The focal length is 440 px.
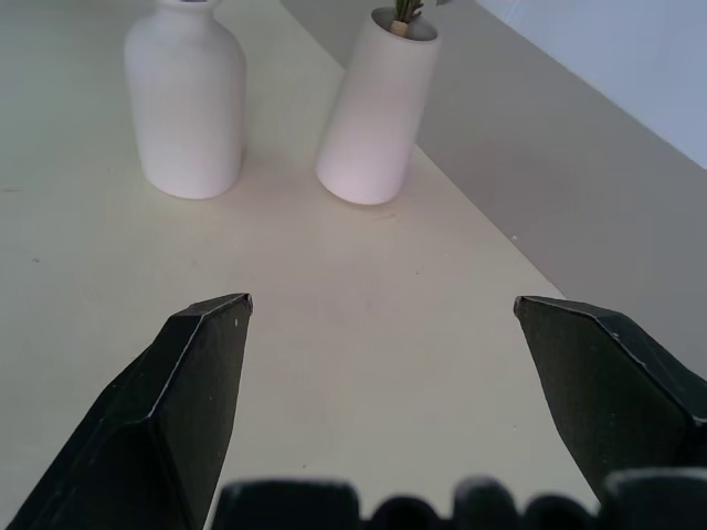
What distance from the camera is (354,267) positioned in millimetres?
353

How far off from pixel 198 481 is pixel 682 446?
2.78 inches

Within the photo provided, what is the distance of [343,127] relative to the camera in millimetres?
350

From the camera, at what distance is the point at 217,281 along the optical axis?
0.31 metres

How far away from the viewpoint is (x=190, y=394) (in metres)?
0.07

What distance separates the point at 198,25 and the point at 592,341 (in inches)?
10.90

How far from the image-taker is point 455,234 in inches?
16.05

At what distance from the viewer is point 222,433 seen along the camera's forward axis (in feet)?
0.27

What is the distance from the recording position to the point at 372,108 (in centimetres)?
32.3

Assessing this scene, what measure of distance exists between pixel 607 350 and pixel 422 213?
0.35m

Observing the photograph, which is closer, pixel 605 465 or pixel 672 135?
pixel 605 465

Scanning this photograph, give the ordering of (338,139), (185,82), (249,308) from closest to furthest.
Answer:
1. (249,308)
2. (185,82)
3. (338,139)

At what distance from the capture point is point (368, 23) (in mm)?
300

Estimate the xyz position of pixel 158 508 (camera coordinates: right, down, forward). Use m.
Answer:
(-0.027, 0.035, 0.062)

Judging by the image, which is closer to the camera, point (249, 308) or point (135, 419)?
point (135, 419)

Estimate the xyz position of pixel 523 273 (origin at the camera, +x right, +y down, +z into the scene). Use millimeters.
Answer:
(161, 8, 400)

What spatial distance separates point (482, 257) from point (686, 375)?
345 millimetres

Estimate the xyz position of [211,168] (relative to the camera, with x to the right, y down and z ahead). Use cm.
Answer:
(-10.3, -7.2, 32.8)

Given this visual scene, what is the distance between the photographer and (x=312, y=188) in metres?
0.39

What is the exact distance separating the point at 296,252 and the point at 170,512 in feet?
0.94

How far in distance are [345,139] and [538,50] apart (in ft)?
1.93

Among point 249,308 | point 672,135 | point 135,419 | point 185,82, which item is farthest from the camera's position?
point 672,135

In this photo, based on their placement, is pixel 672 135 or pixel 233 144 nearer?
pixel 233 144
